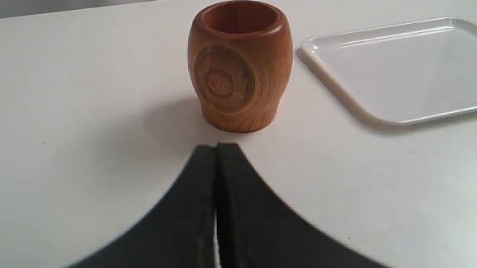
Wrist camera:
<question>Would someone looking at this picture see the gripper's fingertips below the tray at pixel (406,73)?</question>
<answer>Yes.</answer>
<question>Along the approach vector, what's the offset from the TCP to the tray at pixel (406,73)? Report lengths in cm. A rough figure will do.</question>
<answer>Roughly 31 cm.</answer>
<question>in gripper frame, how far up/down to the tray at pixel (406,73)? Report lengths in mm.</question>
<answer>It's 73 mm down in the gripper's frame.</answer>
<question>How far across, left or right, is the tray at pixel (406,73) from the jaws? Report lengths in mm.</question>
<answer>Just about 207 mm to the right.</answer>
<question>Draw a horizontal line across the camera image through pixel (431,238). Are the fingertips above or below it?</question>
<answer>In the camera image, the fingertips are above pixel (431,238).</answer>
